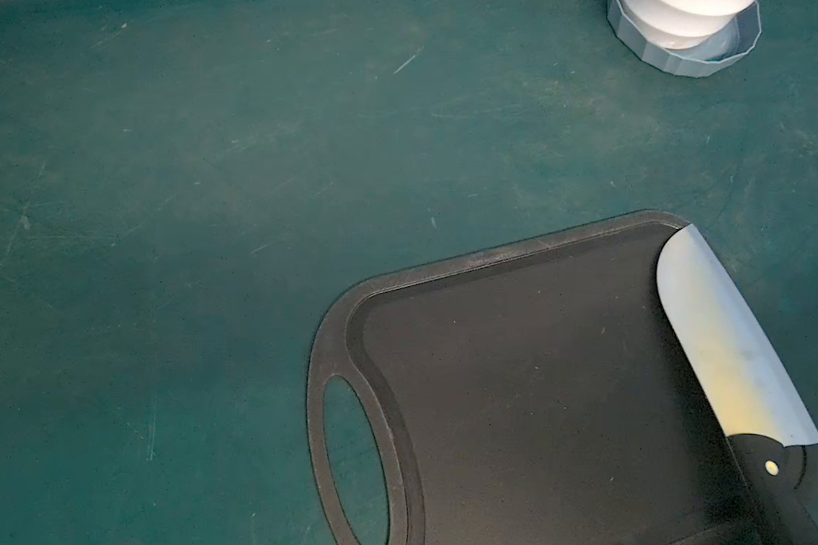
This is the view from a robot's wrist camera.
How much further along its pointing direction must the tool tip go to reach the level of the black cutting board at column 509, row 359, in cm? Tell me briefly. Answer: 18.8 centimeters from the fingertips.
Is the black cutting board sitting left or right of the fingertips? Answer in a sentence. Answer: The answer is right.
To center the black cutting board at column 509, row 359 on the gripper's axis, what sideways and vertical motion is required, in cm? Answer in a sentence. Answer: It's 8.4 centimeters to the right and 10.2 centimeters down.
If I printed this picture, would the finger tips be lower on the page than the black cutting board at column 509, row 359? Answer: Yes.
